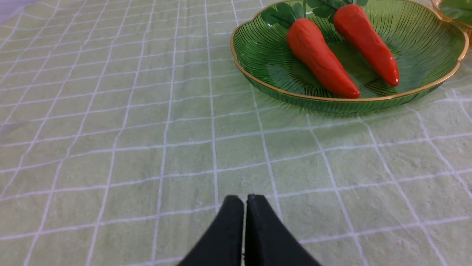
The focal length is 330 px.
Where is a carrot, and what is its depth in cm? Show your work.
Position in the image: (305, 39)
Edges: (310, 69), (333, 54)
Span in pixels = sqrt((333 - 310)^2 + (69 - 54)^2) = 27 px
Physical span ≈ 3.0 cm
Depth = focal length * physical span / span in pixels = 330 * 3.0 / 27 = 36.7 cm
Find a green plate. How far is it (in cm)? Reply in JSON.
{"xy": [426, 43], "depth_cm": 38.7}
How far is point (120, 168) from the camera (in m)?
0.309
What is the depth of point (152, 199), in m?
0.279
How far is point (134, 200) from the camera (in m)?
0.280
